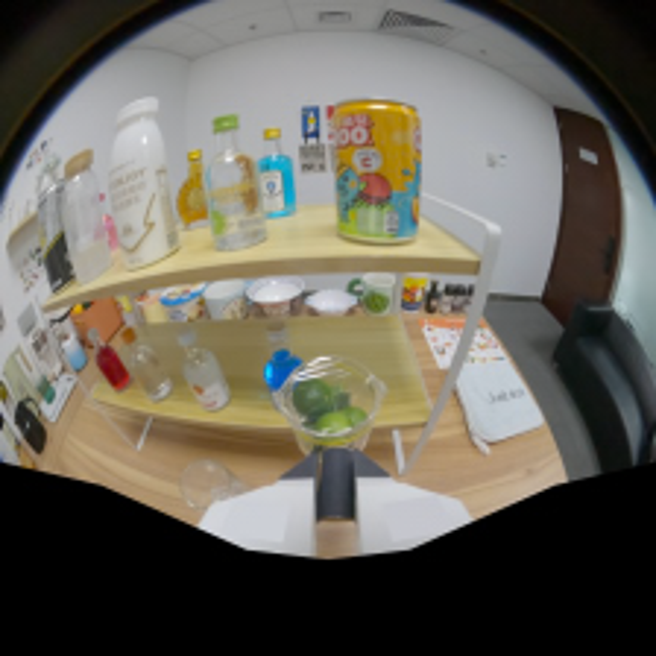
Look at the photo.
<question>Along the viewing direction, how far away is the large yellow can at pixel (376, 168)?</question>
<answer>11.8 cm.</answer>
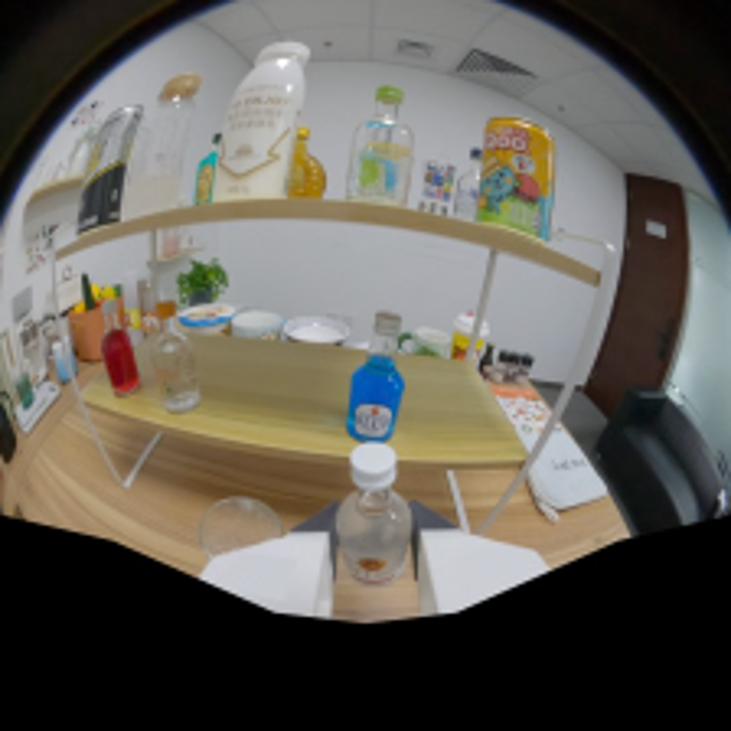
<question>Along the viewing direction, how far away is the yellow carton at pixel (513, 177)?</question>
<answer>12.8 cm.</answer>
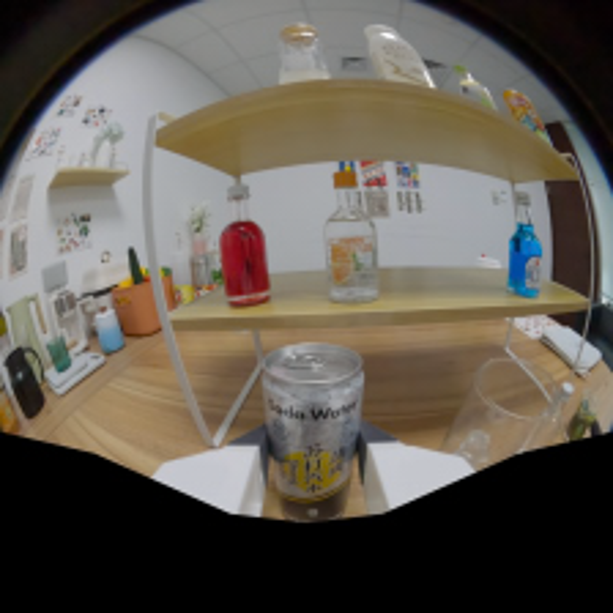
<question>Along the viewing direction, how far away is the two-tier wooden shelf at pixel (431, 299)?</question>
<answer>16.5 cm.</answer>
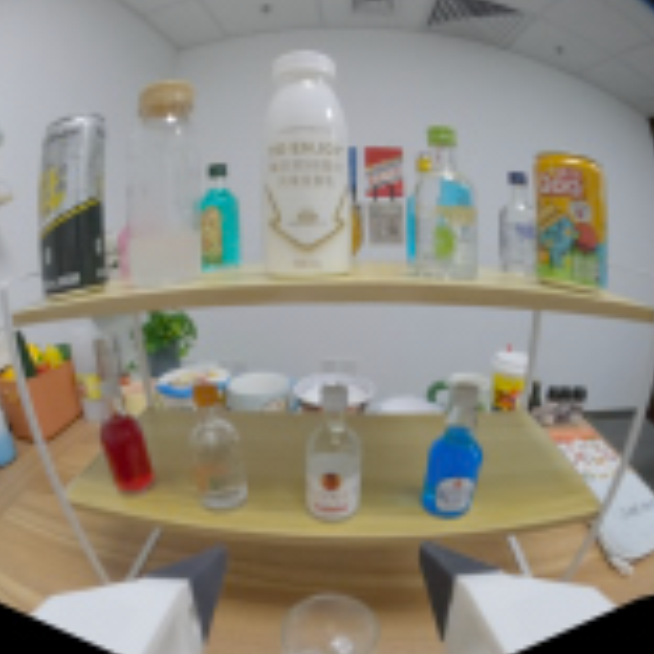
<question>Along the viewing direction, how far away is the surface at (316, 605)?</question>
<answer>18.9 cm.</answer>
